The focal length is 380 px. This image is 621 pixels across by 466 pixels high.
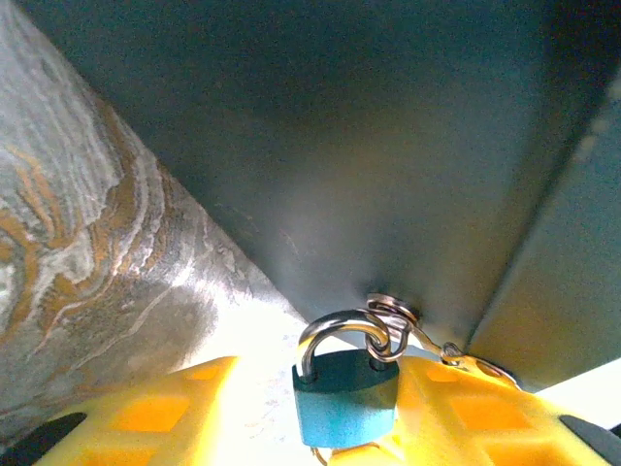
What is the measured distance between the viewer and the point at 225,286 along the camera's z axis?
101 millimetres

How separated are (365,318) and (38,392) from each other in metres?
0.064

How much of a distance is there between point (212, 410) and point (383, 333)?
42 millimetres

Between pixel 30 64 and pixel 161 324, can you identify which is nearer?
pixel 30 64

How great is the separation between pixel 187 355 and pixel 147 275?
1.19 inches

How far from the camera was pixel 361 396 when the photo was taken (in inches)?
3.57

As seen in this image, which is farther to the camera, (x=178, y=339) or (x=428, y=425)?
(x=178, y=339)

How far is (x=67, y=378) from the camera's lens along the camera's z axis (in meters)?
0.067

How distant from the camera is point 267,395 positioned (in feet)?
0.489

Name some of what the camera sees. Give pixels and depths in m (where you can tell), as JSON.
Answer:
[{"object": "little metal ring", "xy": [394, 314]}, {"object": "shackle", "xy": [329, 331], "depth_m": 0.090}]

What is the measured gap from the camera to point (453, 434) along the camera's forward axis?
57 mm

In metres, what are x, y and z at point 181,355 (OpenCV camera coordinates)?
(-0.033, 0.030, 0.094)

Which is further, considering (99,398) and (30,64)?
(99,398)

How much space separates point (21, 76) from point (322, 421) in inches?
3.51

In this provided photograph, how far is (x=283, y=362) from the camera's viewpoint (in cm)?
15.3

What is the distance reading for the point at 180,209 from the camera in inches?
3.08

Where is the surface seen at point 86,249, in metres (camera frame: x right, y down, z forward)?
(-0.038, 0.003, 0.063)

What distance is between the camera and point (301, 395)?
9.3cm
